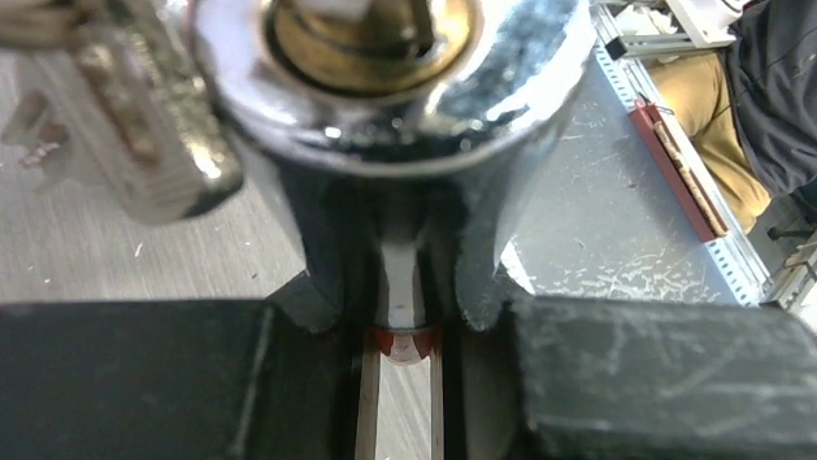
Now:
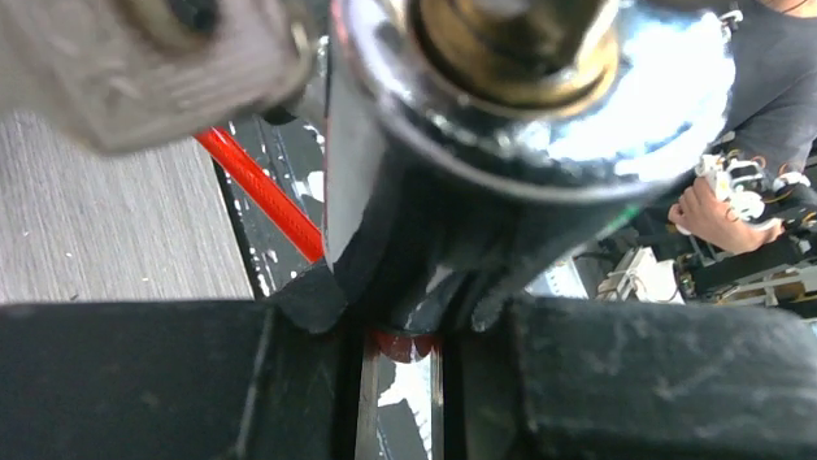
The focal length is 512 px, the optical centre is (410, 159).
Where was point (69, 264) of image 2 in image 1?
[248, 251]
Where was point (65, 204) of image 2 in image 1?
[241, 205]
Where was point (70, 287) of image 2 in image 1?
[251, 268]
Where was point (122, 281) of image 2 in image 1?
[287, 263]
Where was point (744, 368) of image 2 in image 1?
on the gripper
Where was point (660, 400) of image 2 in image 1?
on the gripper
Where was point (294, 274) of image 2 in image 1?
hidden
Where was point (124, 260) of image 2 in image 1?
[287, 246]
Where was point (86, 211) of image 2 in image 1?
[256, 209]
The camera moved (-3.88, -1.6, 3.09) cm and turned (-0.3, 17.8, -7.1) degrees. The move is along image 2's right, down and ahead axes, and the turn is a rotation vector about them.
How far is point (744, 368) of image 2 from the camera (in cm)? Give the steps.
In image 1: it moves with the camera, so can't triangulate
Estimated depth ≈ 3.3 cm
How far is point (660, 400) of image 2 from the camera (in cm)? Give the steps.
In image 1: it moves with the camera, so can't triangulate
Estimated depth ≈ 3.1 cm
